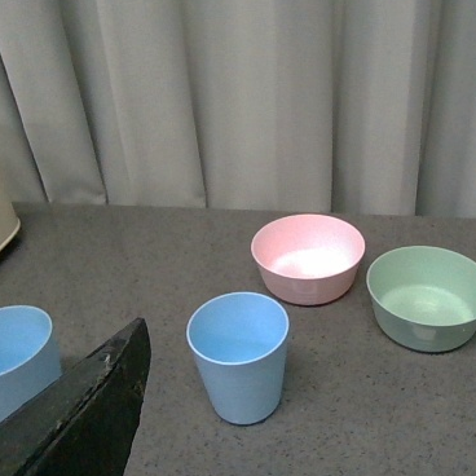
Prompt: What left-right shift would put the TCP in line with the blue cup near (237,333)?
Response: 6.9 cm to the left

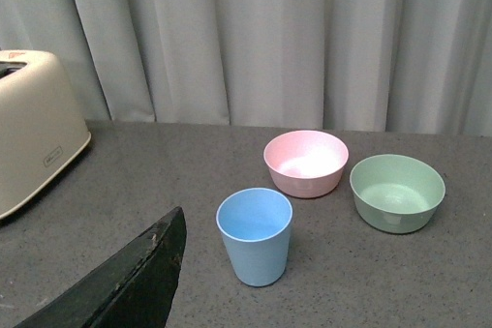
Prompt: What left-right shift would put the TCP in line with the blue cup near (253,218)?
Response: 6.8 cm to the left

